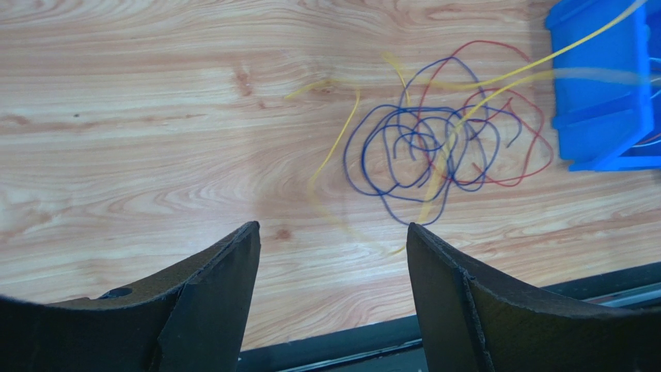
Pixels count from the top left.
Operator: Lateral offset, tool tip to the blue bin seen at (607, 119)?
1) right by 0.30 m
2) left by 0.30 m
Robot: 1)
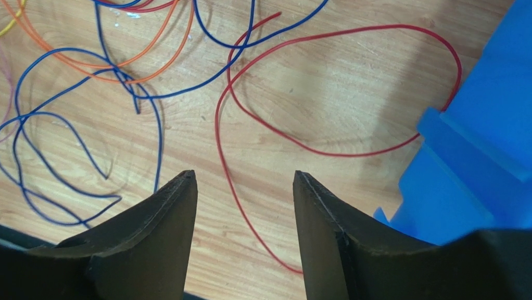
Operator: Lateral offset, tool tip to the blue plastic bin seen at (493, 176)?
1) left by 0.10 m
2) right by 0.10 m
Robot: 2)
